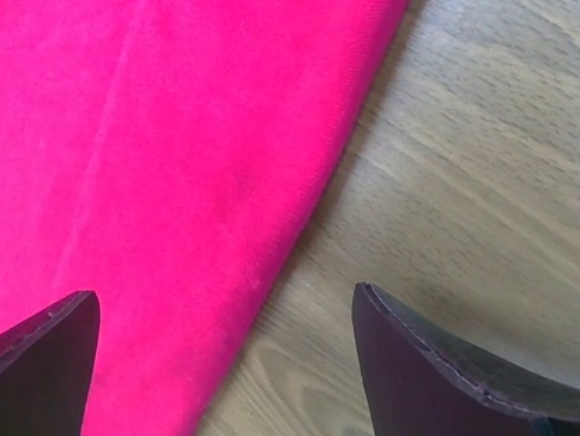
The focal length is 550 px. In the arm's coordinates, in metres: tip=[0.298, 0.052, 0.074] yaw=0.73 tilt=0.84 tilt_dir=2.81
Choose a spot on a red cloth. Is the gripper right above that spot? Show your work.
Red cloth: pixel (106, 86)
Spot straight below the gripper: (289, 263)
Offset right in the picture ≈ -0.076 m
Offset up in the picture ≈ 0.062 m
Picture right, in the arm's axes = (cos(yaw), sin(yaw)) = (cos(0.73), sin(0.73)) = (0.745, 0.667)
Picture up, in the arm's axes = (-sin(yaw), cos(yaw)) = (-0.667, 0.745)
Move = offset right × picture right + offset up × picture up = -0.076 × (0.745, 0.667) + 0.062 × (-0.667, 0.745) = (-0.098, -0.005) m
New position = tip + move = (0.298, 0.052) + (-0.098, -0.005) = (0.200, 0.047) m
Distance to move = √((-0.098)² + (-0.005)²) = 0.098 m
Lined up (within 0.02 m)? 0.098 ≥ 0.02, so no
